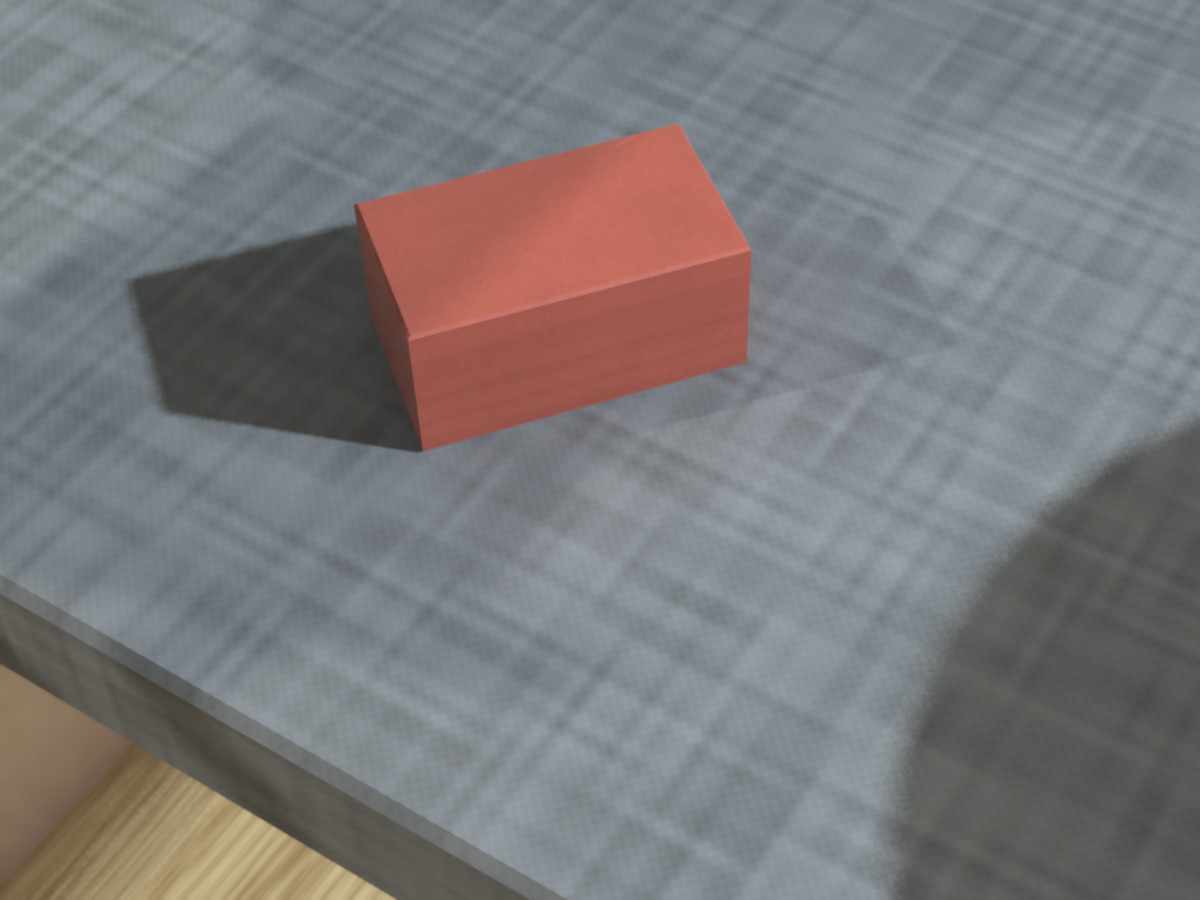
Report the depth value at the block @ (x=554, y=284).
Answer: 0.330 m
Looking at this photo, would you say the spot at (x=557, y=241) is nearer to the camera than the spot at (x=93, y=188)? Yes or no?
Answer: Yes
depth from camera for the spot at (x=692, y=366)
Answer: 0.351 m
